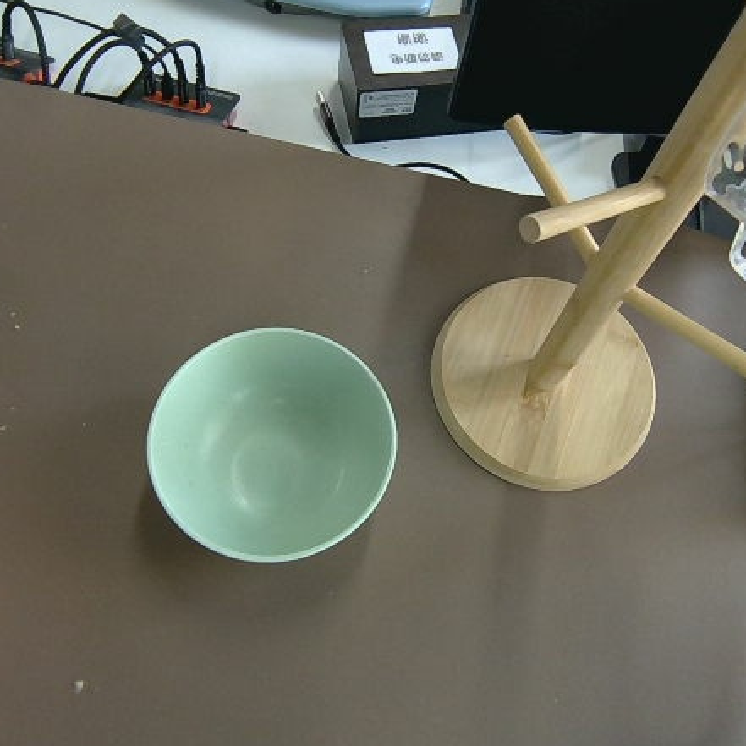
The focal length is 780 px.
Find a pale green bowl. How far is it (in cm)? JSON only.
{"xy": [273, 440], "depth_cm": 47.2}
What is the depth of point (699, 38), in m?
0.51
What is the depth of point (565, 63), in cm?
52.6
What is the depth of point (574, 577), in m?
0.47
